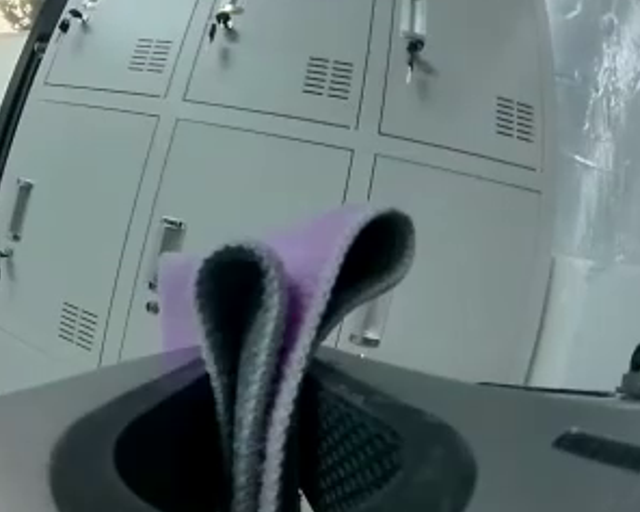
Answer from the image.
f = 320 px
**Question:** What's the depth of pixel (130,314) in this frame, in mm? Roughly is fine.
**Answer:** 422 millimetres.

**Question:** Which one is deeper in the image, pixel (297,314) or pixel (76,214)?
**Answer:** Pixel (76,214).

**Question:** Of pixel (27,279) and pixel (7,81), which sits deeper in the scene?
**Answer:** Pixel (7,81).

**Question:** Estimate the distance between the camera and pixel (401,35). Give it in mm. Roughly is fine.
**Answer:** 432 millimetres.

